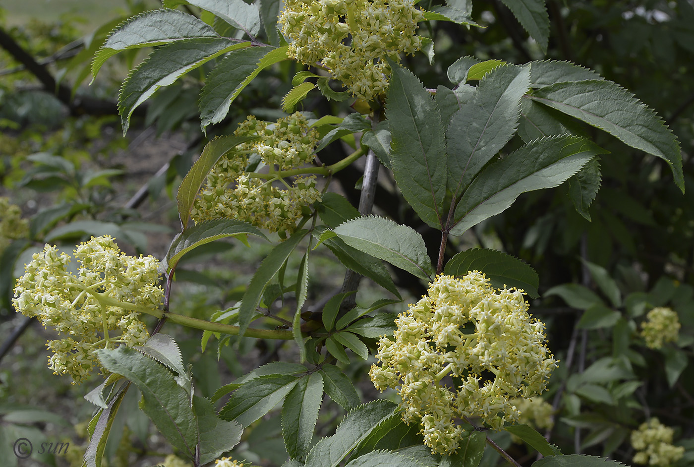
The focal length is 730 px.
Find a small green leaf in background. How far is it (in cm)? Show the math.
Position in the image: (388, 243)
Edges: (343, 223), (431, 263)
Size in pixels = √((431 − 343)² + (263 − 223)²) = 97 px
True size ≈ 4.4 cm
Depth = focal length × true size / size in pixels = 730 × 4.4 / 97 = 33.1 cm
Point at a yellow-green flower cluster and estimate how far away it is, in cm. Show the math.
Position in the image: (463, 354)
Edges: (401, 402), (529, 315)
Size in pixels = √((529 − 401)² + (402 − 315)²) = 155 px
True size ≈ 6.5 cm
Depth = focal length × true size / size in pixels = 730 × 6.5 / 155 = 30.6 cm
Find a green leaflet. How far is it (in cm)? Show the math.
Position in the image: (418, 145)
Edges: (402, 68), (434, 227)
Size in pixels = √((434 − 402)² + (227 − 68)²) = 162 px
True size ≈ 7.5 cm
Depth = focal length × true size / size in pixels = 730 × 7.5 / 162 = 33.8 cm
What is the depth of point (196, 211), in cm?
36.1
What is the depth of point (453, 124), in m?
0.340
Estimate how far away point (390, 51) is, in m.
0.354
